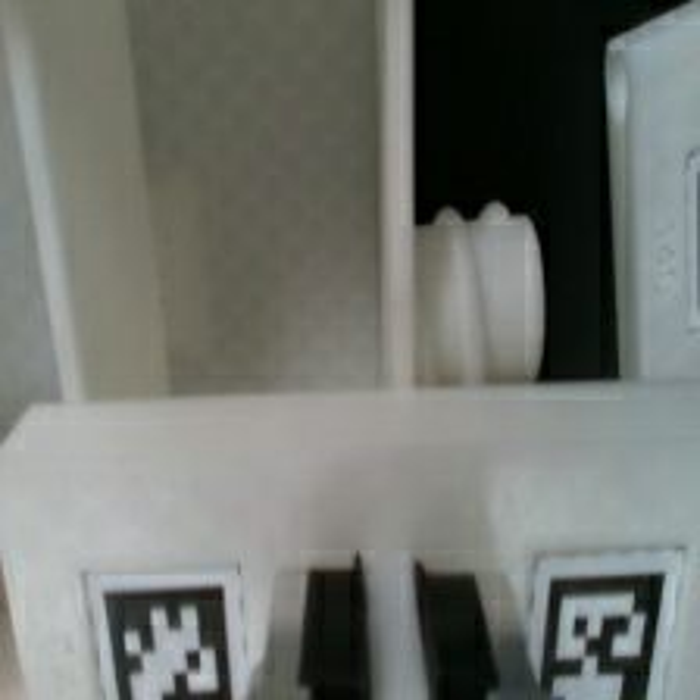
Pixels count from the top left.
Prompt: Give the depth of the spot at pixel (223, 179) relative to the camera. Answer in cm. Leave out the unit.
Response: 12.5

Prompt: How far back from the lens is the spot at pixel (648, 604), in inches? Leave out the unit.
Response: 3.0

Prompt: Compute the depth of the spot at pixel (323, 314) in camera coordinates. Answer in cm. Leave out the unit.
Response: 13.3

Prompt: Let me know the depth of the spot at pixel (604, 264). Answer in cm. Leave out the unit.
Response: 13.2

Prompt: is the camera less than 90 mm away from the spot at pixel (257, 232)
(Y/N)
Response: N

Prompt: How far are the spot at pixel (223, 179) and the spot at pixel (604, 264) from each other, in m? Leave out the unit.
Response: 0.101

